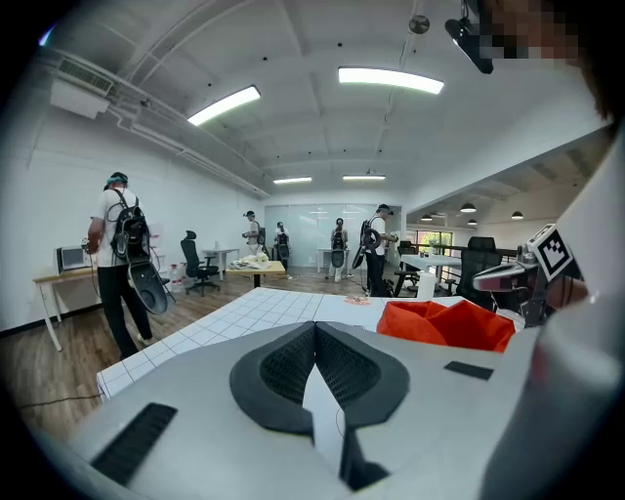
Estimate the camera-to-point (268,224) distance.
Approx. 5.79m
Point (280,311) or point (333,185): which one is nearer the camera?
Point (280,311)
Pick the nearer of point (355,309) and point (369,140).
Point (355,309)
